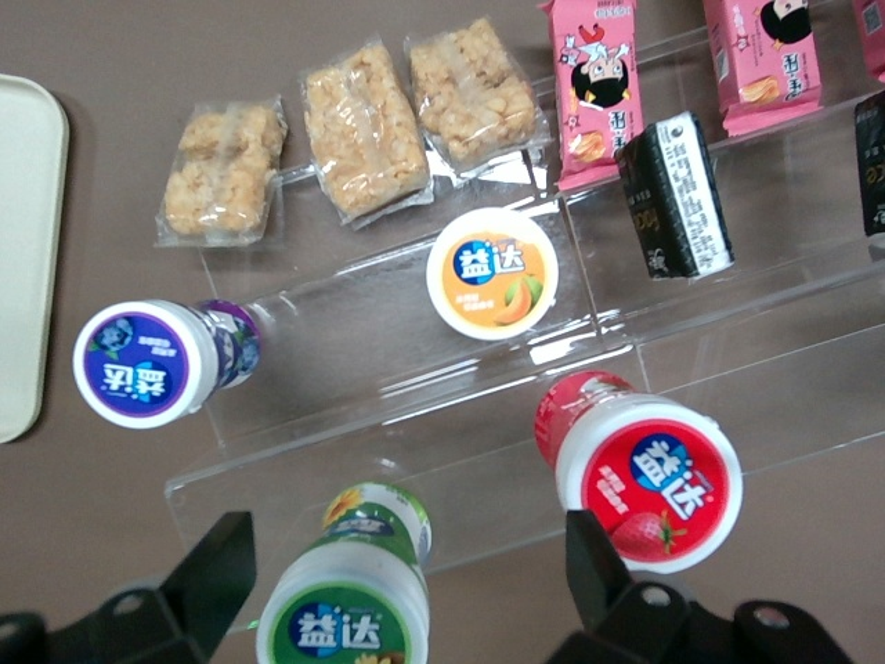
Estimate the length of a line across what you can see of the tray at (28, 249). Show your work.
Real size ≈ 24.6 cm
Edge pixels: (35, 83), (35, 422)
Size in the image = 422 - 83 = 339 px
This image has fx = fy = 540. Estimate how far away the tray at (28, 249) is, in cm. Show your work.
Depth = focal length · real size / size in the image = 540 · 24.6 / 339 = 39.2 cm
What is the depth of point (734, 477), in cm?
16.2
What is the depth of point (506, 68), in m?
0.343
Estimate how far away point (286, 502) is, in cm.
25.7
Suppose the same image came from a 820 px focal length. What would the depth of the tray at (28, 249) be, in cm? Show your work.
Depth = focal length · real size / size in the image = 820 · 24.6 / 339 = 59.5 cm
